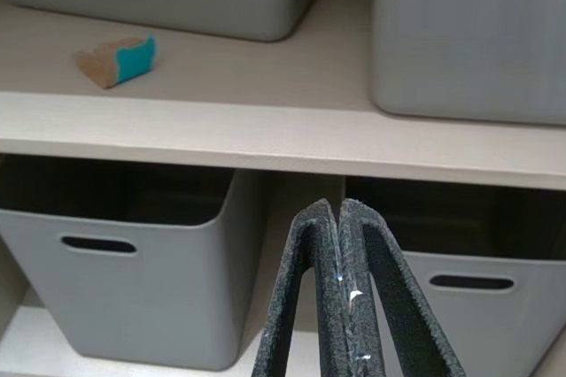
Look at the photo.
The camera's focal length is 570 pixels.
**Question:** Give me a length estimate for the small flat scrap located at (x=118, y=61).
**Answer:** 7.5cm

